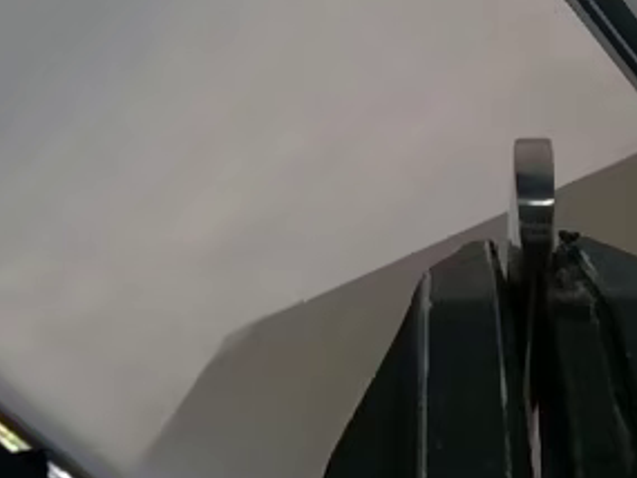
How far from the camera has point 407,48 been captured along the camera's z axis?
90.5 centimetres

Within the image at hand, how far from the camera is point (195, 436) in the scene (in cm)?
83.5

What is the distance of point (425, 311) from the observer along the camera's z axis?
79 mm

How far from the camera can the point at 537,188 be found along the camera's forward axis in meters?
0.09

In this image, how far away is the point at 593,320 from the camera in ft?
0.25

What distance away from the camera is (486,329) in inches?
2.93

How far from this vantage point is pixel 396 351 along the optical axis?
0.08m

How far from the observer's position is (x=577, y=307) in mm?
78
